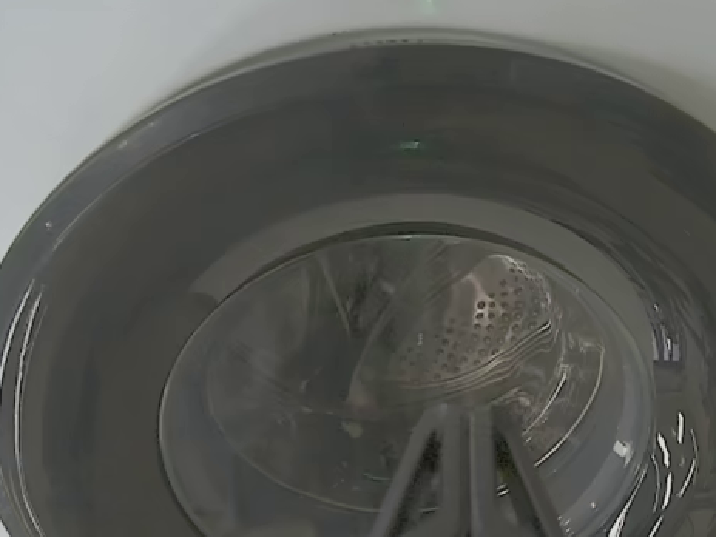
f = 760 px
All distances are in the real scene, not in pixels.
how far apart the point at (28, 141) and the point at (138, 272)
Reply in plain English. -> Close to 3.1 in.
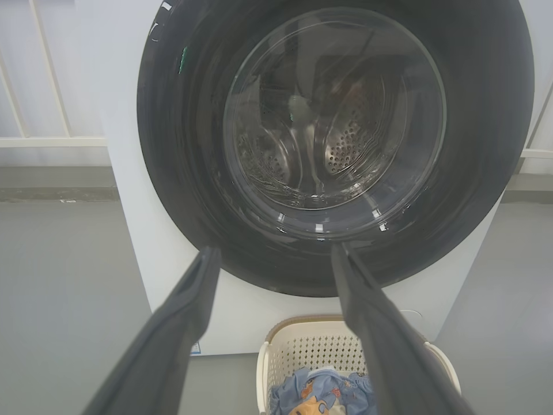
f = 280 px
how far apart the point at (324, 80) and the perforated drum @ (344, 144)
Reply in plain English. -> Close to 3.8 in.
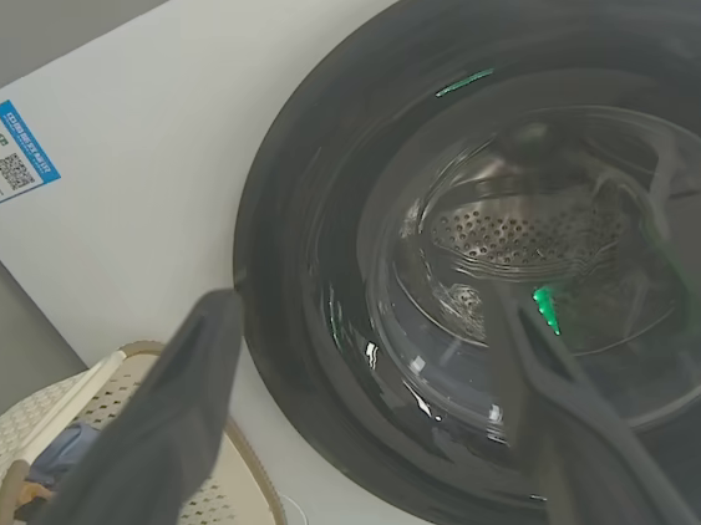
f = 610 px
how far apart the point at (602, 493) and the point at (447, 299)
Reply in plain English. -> Close to 17.9 in.
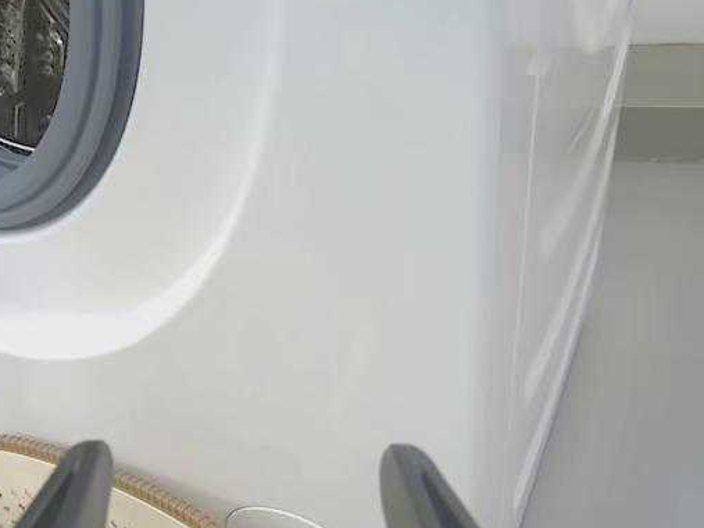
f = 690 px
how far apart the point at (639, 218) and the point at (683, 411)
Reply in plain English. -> Close to 13.1 in.
